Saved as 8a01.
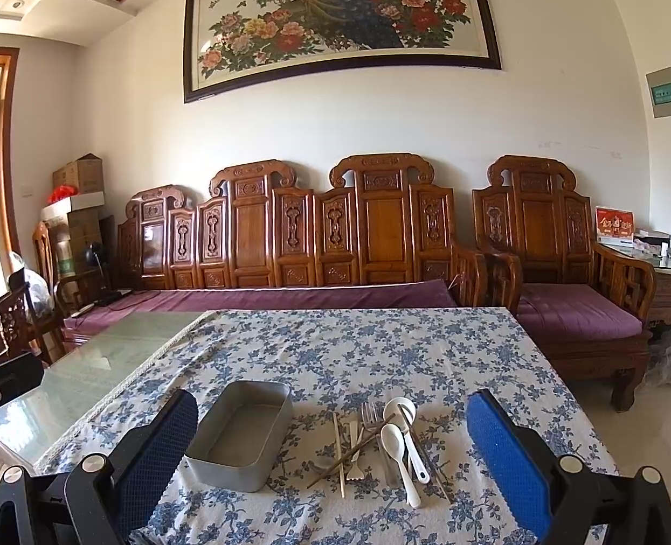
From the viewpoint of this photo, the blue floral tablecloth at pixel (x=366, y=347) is 78.2cm away.
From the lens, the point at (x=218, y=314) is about 105.5cm away.
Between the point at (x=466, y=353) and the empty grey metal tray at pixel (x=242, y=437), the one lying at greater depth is the point at (x=466, y=353).
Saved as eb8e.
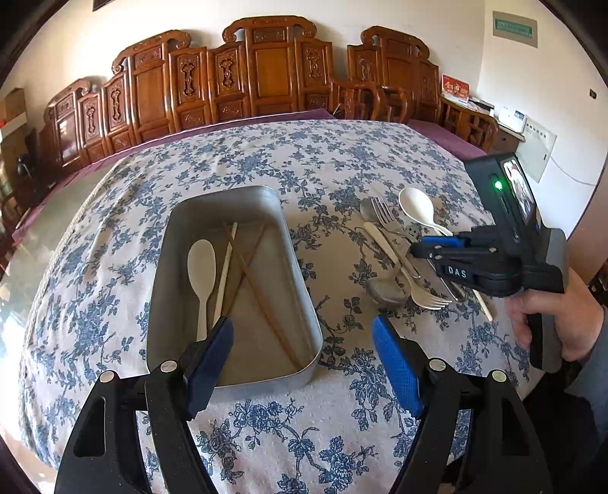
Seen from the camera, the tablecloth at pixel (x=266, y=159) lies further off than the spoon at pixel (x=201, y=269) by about 20.7cm.
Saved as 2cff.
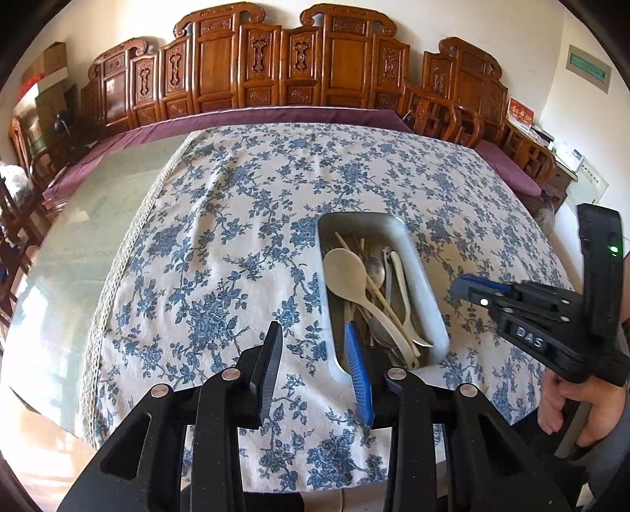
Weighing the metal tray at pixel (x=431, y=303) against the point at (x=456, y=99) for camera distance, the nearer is the metal tray at pixel (x=431, y=303).
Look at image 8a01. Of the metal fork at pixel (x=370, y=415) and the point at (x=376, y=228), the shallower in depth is the metal fork at pixel (x=370, y=415).
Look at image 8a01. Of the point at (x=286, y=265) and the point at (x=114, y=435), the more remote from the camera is the point at (x=286, y=265).
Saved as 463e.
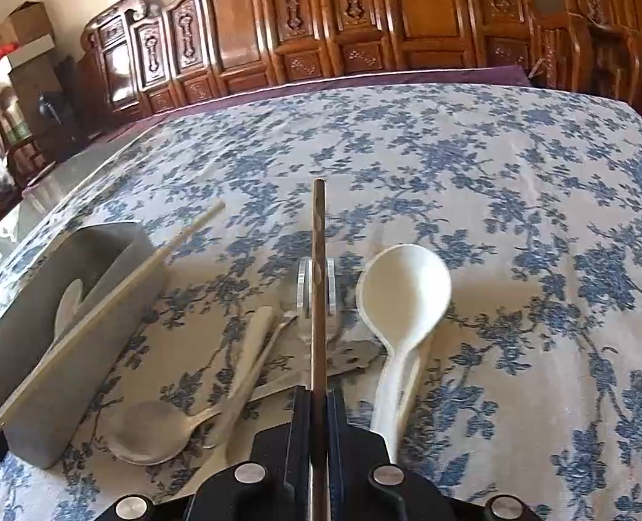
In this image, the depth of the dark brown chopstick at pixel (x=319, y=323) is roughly 14.0cm.
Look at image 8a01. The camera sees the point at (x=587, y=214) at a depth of 140.0cm.
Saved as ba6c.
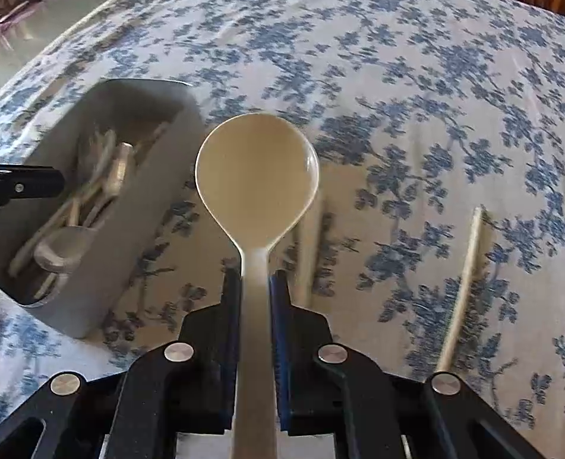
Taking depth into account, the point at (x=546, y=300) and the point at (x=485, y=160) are 12.7cm apart.
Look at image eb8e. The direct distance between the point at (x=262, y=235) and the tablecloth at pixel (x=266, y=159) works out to 22.8cm.
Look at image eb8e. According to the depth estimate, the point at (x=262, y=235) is 27.9cm from the camera.
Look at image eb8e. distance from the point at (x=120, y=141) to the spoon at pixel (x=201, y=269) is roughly 143.7cm
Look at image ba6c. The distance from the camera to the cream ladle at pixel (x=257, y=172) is 15.9cm.
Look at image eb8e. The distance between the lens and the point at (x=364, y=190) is 35.7cm.
